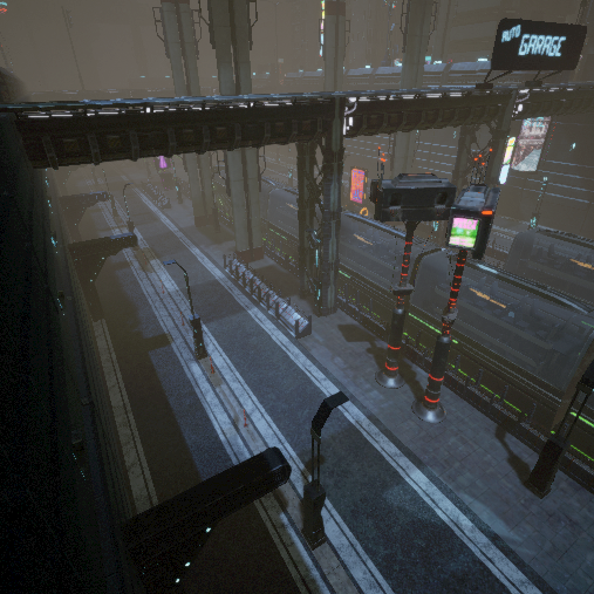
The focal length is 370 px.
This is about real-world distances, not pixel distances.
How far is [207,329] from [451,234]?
1509 cm

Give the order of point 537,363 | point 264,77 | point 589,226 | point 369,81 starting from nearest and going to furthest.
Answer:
point 537,363 → point 589,226 → point 369,81 → point 264,77

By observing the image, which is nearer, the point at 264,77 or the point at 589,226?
the point at 589,226

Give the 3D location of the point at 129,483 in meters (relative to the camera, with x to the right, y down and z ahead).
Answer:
(-6.11, 6.77, 13.73)

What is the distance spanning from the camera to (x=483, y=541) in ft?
38.8

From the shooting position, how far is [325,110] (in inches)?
653

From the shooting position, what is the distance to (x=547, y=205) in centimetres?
3560

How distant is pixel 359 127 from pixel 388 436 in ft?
47.0

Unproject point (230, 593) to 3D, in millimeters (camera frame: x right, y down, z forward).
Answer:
(-1900, 8410, 10744)

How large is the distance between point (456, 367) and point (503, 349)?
235cm

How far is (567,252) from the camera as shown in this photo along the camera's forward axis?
101 feet

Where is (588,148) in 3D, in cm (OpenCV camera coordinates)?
(2466, -1261, 3160)

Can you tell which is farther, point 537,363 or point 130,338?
point 130,338

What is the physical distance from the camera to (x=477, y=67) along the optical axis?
125ft

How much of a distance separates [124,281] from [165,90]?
46917mm

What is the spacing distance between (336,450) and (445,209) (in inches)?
396

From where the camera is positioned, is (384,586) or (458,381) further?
(458,381)

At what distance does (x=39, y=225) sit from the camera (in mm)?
9576

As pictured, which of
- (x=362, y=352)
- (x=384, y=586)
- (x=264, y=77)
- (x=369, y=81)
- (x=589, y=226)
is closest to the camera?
(x=384, y=586)

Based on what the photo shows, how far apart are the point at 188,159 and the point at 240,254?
39.3ft

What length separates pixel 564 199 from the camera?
112 ft

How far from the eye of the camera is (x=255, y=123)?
16.1 metres

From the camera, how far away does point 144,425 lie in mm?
15990
